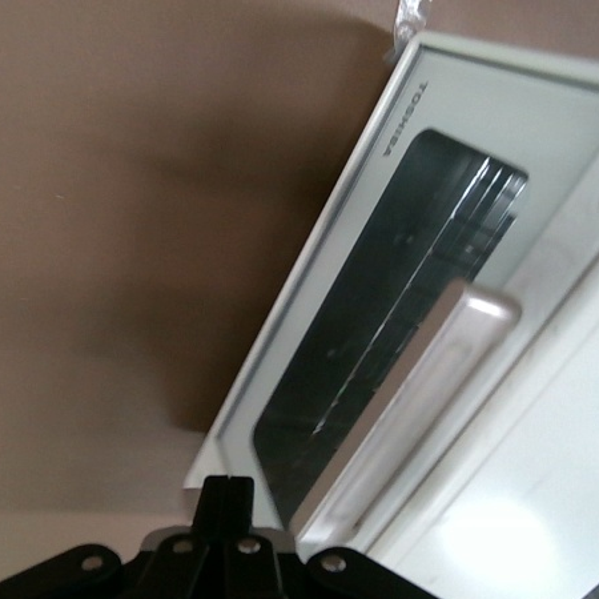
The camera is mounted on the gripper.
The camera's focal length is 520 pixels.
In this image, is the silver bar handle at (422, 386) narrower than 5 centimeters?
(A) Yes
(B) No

(A)

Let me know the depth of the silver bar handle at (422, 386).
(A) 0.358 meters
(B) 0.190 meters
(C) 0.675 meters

(B)

